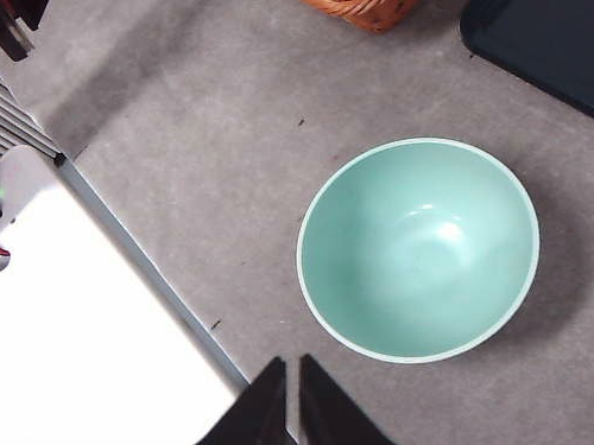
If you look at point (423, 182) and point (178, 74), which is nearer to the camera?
point (423, 182)

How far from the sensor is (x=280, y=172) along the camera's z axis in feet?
1.262

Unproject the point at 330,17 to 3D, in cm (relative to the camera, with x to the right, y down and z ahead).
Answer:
(2.6, -15.7, 42.0)

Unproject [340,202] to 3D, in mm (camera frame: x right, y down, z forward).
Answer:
(24, -11, 303)

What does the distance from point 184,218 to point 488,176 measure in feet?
0.727

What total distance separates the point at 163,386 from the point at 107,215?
157 millimetres

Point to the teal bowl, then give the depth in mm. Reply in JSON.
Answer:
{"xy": [419, 248], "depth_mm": 320}

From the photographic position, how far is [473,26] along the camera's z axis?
1.190 ft

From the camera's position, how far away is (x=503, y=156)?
12.91 inches

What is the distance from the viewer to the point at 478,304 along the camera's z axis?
28.0cm

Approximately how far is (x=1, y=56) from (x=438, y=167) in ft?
1.652

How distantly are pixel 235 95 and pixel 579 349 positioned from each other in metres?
0.297

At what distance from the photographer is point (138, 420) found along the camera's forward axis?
1.159 ft

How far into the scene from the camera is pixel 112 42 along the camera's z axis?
51.4 cm

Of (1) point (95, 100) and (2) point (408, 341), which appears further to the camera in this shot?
(1) point (95, 100)

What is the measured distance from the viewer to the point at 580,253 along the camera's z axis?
29.1cm

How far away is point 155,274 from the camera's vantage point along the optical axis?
0.397 m

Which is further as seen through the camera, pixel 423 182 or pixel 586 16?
pixel 586 16
